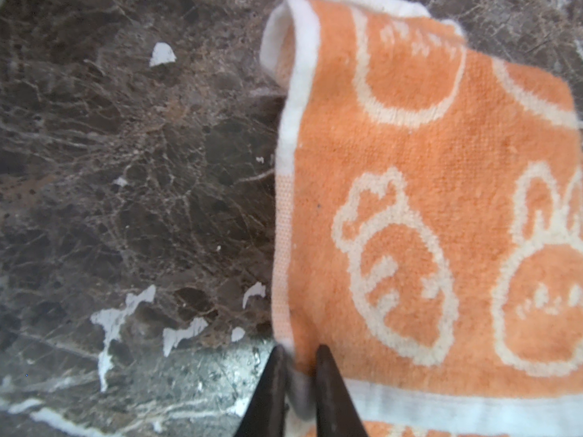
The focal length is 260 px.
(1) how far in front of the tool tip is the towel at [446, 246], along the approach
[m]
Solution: approx. 0.017 m
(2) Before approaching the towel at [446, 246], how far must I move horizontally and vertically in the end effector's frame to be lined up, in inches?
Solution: right 2.1 in, up 1.3 in
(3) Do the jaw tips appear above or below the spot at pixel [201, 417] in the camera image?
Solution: above
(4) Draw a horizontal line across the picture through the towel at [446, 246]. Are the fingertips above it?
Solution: no
